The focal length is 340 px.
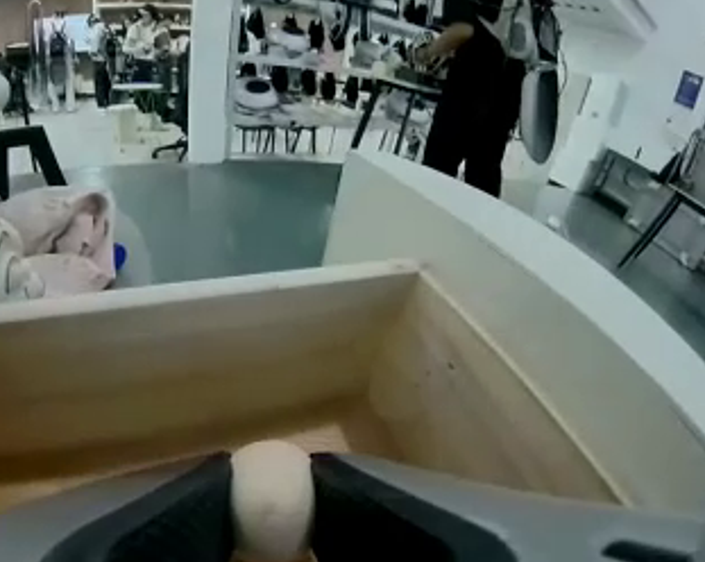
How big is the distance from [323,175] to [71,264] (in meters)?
2.144

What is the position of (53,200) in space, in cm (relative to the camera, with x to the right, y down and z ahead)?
(-44.0, -12.8, 38.0)

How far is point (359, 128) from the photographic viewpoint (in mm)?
2167

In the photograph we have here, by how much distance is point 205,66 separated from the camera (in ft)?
5.812

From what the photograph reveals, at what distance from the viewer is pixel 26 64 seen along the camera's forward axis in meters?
1.393

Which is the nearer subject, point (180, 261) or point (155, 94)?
point (180, 261)

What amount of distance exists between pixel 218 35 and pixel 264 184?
3.200 ft

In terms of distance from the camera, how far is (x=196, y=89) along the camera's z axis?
1835 millimetres

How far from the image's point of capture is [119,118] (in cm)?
283.9

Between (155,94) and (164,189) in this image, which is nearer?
(164,189)

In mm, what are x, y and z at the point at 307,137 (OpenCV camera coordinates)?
(-429, -1507, 3406)

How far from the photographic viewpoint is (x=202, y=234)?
1.396m

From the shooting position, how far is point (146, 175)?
71.44 inches

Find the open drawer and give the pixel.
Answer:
(123, 363)

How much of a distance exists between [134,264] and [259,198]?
4.662 feet

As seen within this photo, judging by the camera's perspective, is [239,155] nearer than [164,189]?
No

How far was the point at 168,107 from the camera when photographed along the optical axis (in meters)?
2.563

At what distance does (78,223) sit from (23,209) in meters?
0.130
